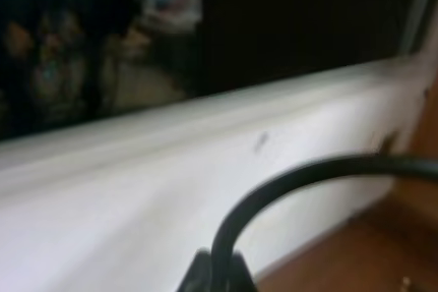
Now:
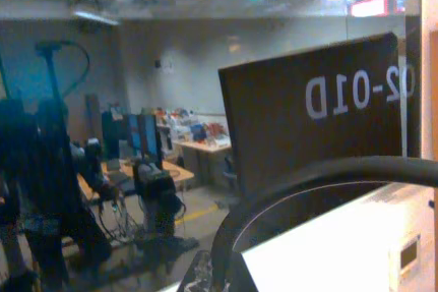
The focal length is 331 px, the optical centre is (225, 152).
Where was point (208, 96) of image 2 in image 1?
out of view
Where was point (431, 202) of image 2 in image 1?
[425, 92]
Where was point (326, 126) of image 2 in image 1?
out of view
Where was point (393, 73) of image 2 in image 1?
out of view
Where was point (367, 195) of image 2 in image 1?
[365, 66]
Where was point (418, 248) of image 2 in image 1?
[397, 139]
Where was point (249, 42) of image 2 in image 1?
out of view
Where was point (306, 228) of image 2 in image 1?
[292, 86]
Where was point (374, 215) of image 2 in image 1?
[371, 88]
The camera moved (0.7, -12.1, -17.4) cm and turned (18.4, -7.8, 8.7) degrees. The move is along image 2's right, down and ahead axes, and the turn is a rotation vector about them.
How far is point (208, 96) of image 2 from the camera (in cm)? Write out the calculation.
Same point in image 1: out of view, so can't triangulate
Estimated depth ≈ 58.6 cm
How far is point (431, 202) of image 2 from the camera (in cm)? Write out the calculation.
Same point in image 1: (425, 92)
Lens distortion: small
Corrected for the turn = (425, 92) rotated by (-18.4, 7.8, -8.7) degrees = (483, 163)
Shift in x = 483 − 431 = 52 px
Pixels from centre = 483 − 225 = 258 px
Depth = (focal length × move right − pixels from centre × move ahead) ÷ shift = (331 × 0.7 − 258 × (-17.4)) ÷ 52 = (231.7 − (-4489.2)) ÷ 52 = 4720.9 ÷ 52 = 90.8 cm
